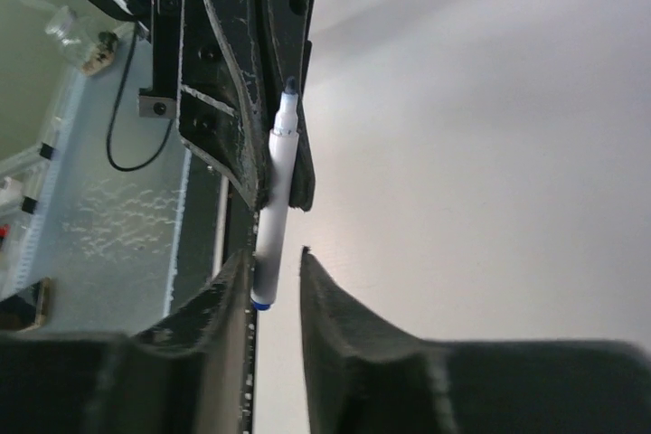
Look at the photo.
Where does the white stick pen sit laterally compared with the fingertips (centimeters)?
0.4 right
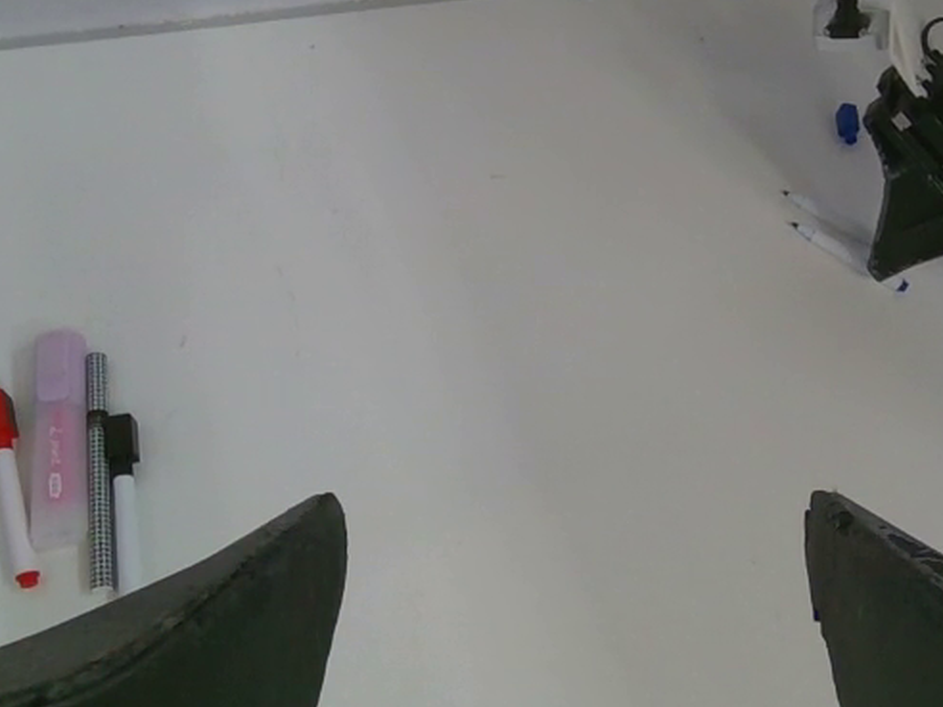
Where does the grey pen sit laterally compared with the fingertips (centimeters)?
22.4 left
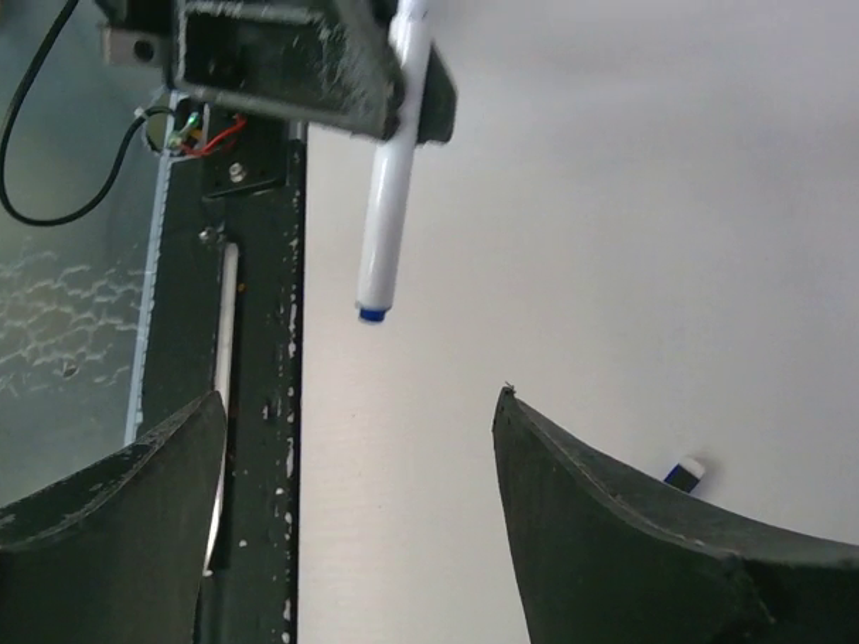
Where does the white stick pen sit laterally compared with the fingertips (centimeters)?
1.1 right
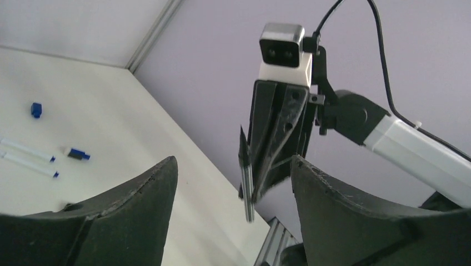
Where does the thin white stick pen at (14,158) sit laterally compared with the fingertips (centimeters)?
33.1 left
